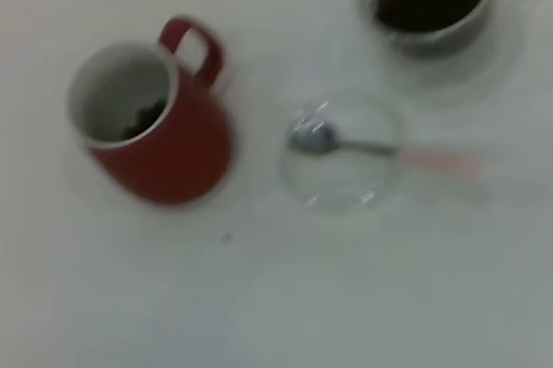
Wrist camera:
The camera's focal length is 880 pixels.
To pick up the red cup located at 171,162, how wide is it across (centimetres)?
9.1 centimetres
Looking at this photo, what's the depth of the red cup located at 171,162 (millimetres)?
Looks like 565 millimetres.
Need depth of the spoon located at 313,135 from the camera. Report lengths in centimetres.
Close to 59.0 centimetres.
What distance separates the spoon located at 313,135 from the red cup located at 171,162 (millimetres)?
approx 97 millimetres
